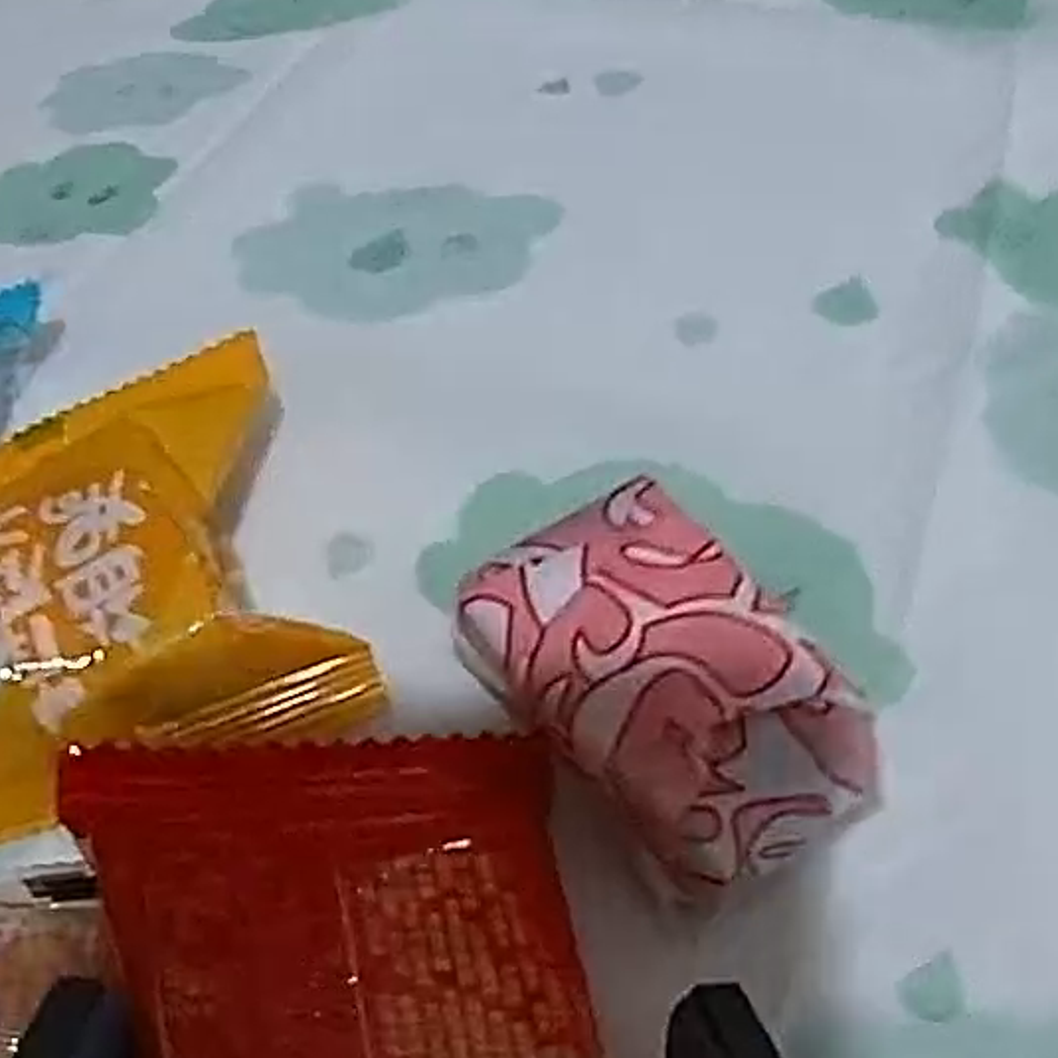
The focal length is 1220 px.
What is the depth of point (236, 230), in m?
0.249
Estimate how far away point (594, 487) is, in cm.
18.7
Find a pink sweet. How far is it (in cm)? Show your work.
Position in the image: (617, 629)
Endpoints: (536, 533), (812, 839)
Size in pixels = sqrt((812 - 536)^2 + (839 - 533)^2) = 412 px
Actual size ≈ 5.1 cm
Distance from the camera = focal length * actual size / size in pixels = 1220 * 5.1 / 412 = 15.1 cm
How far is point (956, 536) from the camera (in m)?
0.167
